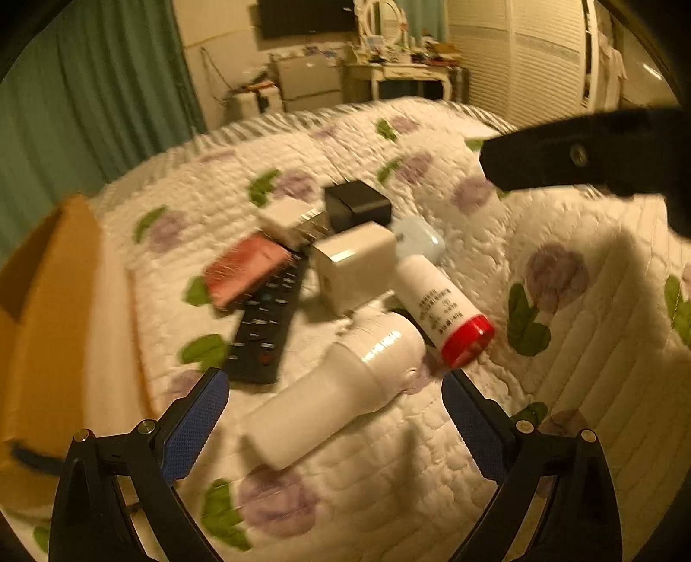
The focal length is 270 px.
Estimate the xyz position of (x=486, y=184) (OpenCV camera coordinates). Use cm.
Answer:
(13.3, -9.7, 19.1)

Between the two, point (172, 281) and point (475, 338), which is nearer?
point (475, 338)

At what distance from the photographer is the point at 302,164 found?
0.280 metres

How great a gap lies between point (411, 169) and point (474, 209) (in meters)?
0.100

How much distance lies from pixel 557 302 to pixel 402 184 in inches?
7.72

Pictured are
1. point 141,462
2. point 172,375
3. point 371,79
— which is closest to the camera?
point 141,462

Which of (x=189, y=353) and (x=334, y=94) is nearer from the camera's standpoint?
(x=189, y=353)

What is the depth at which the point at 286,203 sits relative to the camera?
0.739ft

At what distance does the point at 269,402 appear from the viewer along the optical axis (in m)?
0.119

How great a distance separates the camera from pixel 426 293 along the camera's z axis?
16.2cm

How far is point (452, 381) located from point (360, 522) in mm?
88

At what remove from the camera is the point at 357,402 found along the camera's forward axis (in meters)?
0.120

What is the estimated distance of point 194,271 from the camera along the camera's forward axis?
22.6 centimetres

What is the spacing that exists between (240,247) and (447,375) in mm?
193

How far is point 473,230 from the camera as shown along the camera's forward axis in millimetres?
185

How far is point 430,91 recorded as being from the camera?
67.03 inches

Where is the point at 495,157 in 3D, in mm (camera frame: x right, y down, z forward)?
(51, -44, 66)

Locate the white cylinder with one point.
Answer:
(333,389)
